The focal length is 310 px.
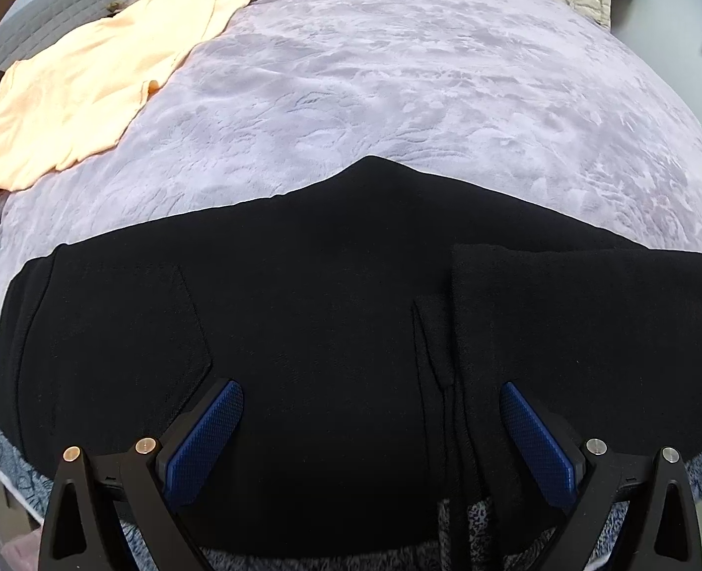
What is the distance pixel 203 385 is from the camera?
0.11 meters

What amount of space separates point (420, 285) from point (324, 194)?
6.5cm

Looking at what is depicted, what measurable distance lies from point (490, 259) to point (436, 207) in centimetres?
3.6

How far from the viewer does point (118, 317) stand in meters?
0.12

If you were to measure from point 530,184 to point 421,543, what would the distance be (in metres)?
0.20

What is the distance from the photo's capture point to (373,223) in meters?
0.14

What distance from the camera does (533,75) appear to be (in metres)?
0.23

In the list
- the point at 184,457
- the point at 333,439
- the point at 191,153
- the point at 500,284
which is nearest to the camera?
the point at 184,457

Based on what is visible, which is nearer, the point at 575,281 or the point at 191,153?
the point at 575,281

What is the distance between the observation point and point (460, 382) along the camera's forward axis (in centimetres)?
10.7

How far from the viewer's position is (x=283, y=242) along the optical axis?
13.7 centimetres

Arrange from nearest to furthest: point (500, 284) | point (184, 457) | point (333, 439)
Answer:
point (184, 457), point (333, 439), point (500, 284)

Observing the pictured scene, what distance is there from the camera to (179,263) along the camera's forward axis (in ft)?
0.44

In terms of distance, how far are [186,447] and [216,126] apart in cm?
22.7

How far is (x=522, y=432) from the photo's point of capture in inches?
3.12

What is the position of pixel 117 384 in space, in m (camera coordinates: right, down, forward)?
(-0.112, 0.046, 0.110)

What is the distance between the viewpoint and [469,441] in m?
0.09

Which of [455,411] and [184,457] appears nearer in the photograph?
[184,457]

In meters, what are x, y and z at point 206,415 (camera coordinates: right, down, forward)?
(-0.046, 0.041, 0.084)

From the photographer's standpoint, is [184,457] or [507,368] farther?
[507,368]

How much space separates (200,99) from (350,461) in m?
0.31

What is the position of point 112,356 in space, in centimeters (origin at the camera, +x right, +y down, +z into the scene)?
(-11.9, 3.3, 11.6)
